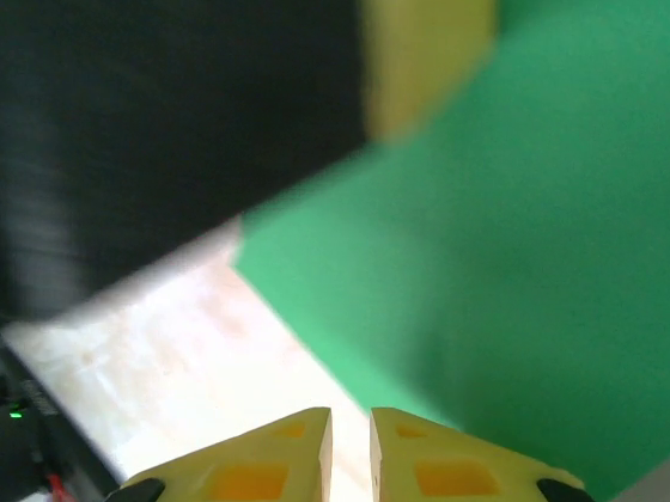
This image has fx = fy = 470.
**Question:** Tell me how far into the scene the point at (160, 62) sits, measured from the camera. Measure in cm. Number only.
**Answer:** 3.0

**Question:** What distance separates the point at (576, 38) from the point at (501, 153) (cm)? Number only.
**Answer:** 1.9

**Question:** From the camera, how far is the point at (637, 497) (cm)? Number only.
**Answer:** 7.4

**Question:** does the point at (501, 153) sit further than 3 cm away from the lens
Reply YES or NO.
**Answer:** YES

